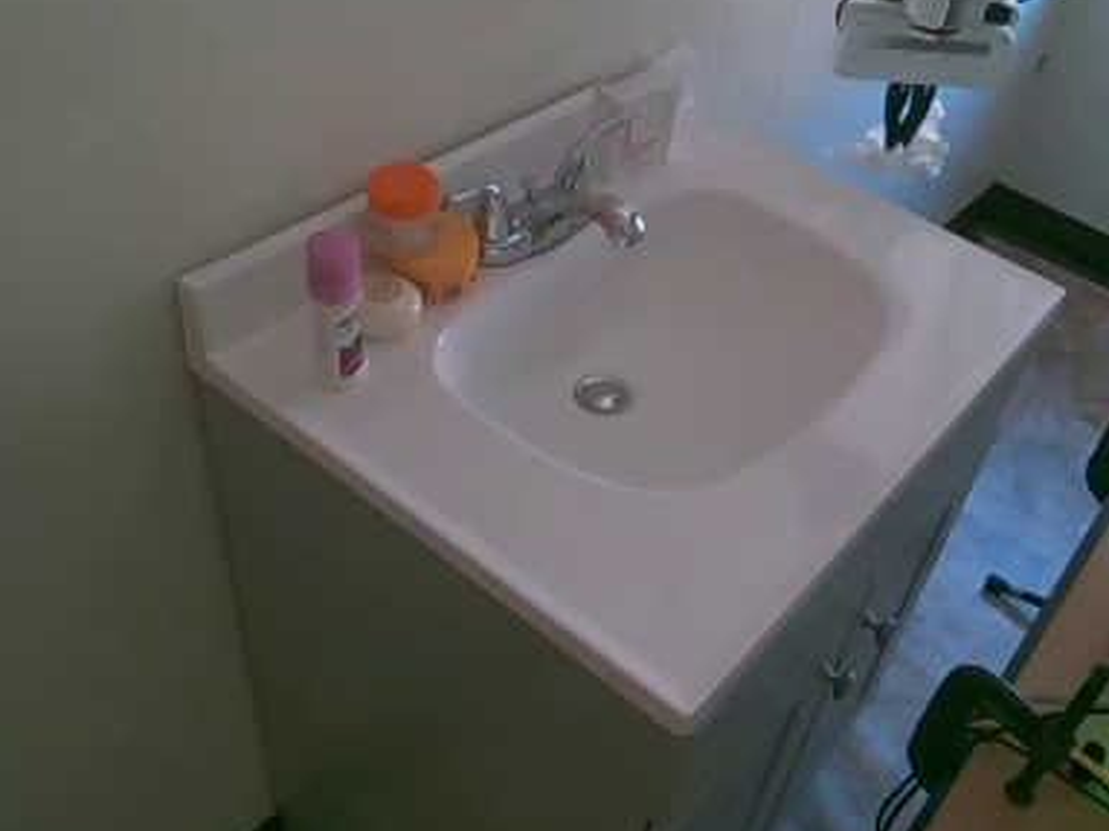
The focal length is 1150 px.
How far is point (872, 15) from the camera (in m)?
1.211
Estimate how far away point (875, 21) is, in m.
1.215
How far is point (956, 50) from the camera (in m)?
1.243
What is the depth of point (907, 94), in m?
1.280
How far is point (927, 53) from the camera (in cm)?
124.2
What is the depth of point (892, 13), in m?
1.216
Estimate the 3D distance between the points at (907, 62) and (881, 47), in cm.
3.6
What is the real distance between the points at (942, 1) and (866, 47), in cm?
9.2
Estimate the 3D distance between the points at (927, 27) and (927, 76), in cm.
6.3
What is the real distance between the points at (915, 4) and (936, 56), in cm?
7.6
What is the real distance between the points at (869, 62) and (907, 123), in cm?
9.6
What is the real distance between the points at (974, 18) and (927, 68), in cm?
7.3
